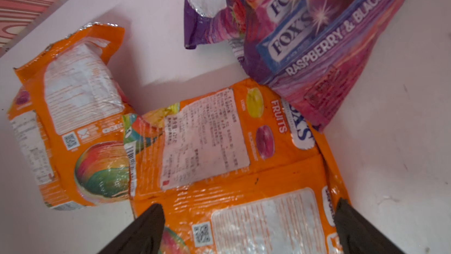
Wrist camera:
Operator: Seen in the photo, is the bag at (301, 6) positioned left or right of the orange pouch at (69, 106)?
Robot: Right.
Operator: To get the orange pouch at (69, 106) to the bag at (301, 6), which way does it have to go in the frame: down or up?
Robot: Up.
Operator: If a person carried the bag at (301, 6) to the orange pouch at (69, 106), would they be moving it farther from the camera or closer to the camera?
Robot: Farther.
